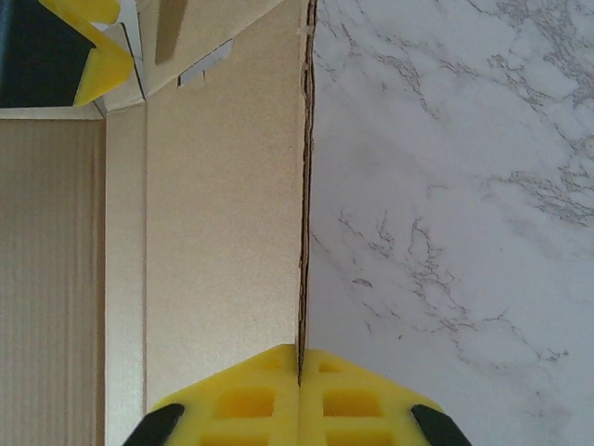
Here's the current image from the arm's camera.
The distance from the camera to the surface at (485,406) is 26.6 cm.
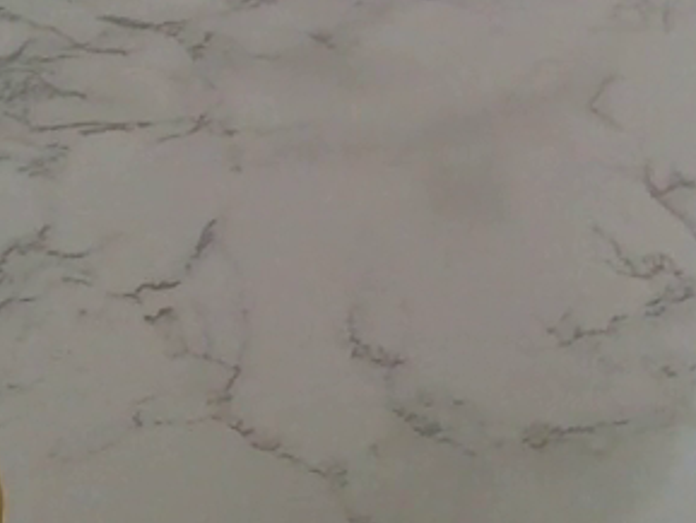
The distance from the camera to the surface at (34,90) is 23.2 cm.
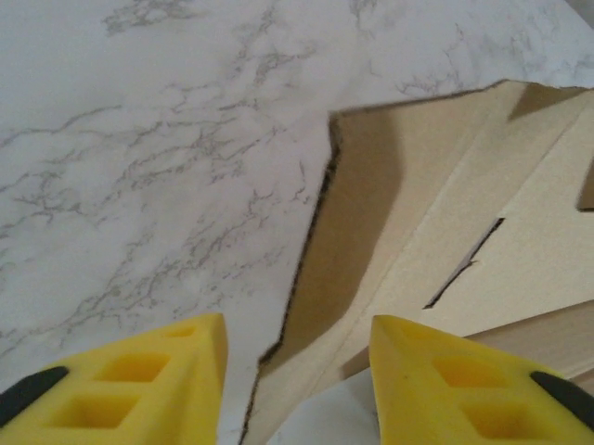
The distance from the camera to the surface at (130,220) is 18.2 cm.
